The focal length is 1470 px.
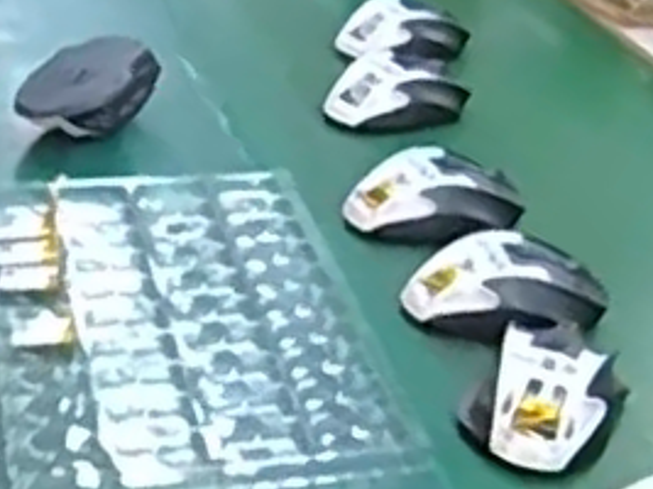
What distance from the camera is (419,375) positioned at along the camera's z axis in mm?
779

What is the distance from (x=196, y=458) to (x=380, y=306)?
18.1cm

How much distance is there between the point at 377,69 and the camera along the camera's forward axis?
108.1 centimetres

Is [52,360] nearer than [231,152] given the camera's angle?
Yes

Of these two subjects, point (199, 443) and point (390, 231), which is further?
point (390, 231)

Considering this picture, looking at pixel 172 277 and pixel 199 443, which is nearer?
pixel 199 443

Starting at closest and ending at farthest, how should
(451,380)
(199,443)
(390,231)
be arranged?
(199,443), (451,380), (390,231)

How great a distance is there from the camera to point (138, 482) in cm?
67.9

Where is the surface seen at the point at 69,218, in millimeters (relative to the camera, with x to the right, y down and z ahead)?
(-153, -15, 877)

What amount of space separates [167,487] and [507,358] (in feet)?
0.616

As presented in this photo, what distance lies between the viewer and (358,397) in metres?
0.746

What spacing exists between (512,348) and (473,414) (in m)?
0.043

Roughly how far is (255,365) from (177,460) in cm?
8.3

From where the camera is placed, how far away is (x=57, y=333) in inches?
30.77

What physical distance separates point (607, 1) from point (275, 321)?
0.645 metres

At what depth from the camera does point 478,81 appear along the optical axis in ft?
5.108

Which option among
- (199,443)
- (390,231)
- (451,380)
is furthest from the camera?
(390,231)

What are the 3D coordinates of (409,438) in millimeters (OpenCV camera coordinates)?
(41, 95, 721)

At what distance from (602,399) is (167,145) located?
38.9 cm

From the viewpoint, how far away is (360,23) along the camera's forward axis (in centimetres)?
120.9

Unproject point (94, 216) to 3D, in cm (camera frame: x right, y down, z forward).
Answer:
(-13.9, -1.7, 88.2)

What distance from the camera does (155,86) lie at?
3.426 feet

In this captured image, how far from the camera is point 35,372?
29.37 inches
